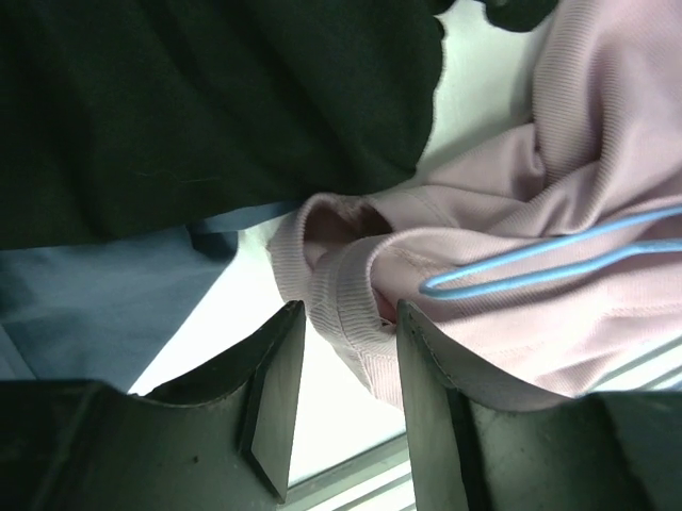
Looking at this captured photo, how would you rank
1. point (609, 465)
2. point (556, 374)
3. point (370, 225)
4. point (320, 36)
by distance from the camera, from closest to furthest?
point (609, 465)
point (320, 36)
point (370, 225)
point (556, 374)

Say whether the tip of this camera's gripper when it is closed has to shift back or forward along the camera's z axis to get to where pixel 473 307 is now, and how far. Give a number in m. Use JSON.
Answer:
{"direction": "forward", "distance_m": 0.026}

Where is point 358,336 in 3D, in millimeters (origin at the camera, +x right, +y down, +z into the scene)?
(5, 30, 156)

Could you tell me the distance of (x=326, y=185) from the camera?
0.16 metres

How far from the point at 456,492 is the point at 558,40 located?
7.79 inches

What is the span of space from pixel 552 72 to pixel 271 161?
0.449 feet

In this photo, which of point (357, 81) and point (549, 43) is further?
point (549, 43)

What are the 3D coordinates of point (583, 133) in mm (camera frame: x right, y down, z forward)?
(106, -55, 185)

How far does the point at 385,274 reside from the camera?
175 millimetres

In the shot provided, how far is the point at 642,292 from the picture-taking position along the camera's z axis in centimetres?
18.6

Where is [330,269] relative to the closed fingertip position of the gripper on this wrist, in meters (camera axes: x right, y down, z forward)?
(-0.007, -0.014, 0.014)

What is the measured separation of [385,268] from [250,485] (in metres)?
0.11

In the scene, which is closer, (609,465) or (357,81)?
(609,465)

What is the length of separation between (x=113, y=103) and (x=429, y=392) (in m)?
0.11

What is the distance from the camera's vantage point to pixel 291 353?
0.12 metres

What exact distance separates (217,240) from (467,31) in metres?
0.15

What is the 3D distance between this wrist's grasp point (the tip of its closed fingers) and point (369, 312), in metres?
0.007

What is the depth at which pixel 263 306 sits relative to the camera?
0.678ft

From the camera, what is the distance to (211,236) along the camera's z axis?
0.582 ft

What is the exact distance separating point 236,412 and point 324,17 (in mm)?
103

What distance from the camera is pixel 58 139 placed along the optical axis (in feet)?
0.37

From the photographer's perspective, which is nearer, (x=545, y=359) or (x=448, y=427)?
(x=448, y=427)

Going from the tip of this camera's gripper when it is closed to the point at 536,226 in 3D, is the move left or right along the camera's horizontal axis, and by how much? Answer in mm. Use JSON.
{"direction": "right", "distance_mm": 80}

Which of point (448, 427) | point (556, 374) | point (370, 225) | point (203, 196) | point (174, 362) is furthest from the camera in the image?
point (556, 374)

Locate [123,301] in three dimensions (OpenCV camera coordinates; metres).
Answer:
(-0.091, 0.019, 0.168)

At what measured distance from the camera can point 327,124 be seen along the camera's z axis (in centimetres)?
13.2

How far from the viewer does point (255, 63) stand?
0.394ft
